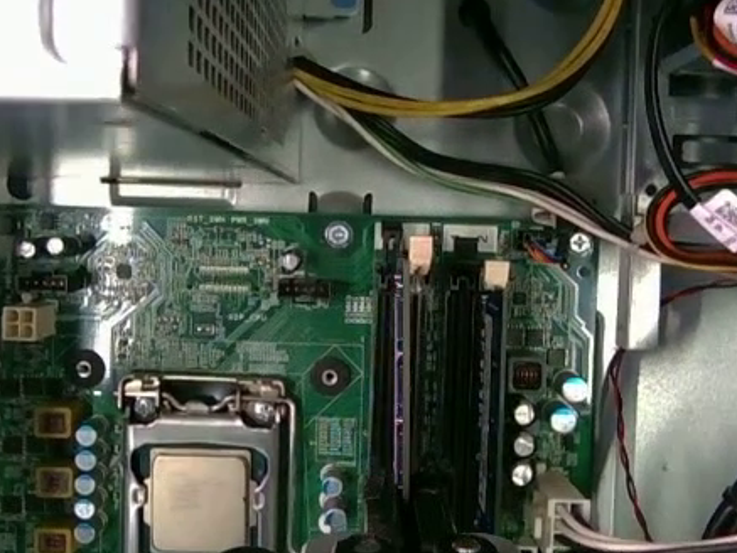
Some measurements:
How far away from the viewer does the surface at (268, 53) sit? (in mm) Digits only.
141

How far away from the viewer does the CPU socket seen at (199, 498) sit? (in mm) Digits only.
202

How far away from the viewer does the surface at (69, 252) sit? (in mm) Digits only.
199

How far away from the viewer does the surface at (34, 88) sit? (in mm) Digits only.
59

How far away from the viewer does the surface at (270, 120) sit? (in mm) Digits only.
148

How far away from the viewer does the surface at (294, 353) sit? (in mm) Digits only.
204

